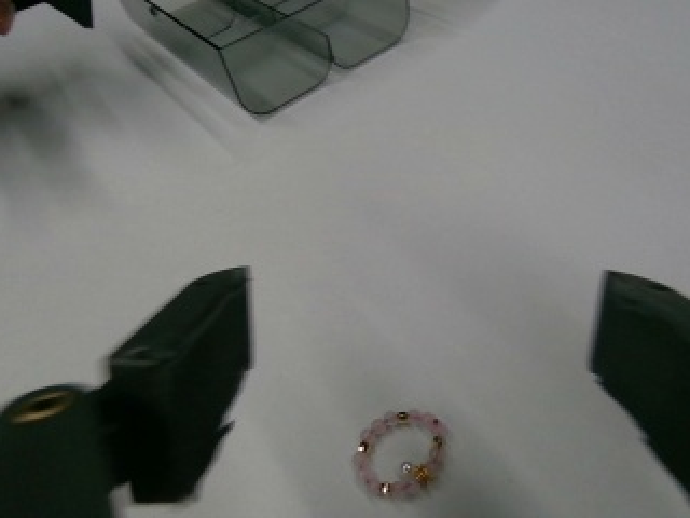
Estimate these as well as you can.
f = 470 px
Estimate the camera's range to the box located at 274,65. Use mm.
265
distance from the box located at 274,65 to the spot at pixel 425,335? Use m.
0.182
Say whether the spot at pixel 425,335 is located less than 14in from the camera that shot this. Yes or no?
yes
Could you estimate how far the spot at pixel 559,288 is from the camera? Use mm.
163
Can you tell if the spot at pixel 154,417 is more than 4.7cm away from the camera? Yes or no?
yes
